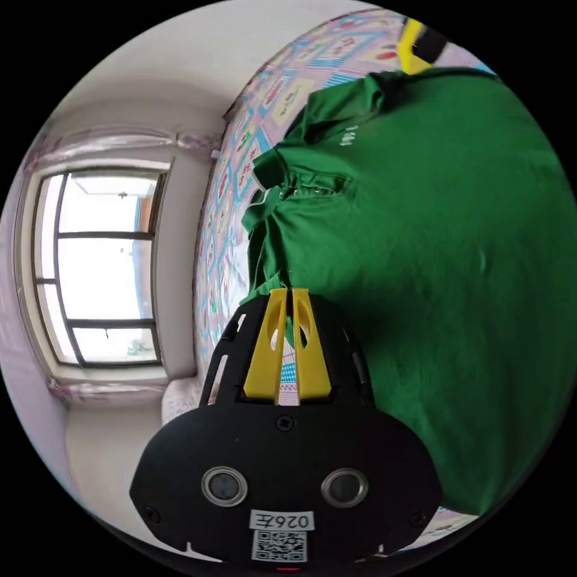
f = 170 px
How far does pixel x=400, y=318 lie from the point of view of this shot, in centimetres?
It's about 14.3 centimetres away.

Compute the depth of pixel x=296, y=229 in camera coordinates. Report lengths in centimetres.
About 27.0 centimetres from the camera.

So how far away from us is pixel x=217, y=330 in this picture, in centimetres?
That's 68.3 centimetres.

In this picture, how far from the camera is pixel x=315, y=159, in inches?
About 8.7 inches from the camera.

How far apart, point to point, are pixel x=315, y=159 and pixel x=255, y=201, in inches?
They're about 7.6 inches apart.

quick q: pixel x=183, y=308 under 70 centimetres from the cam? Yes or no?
no

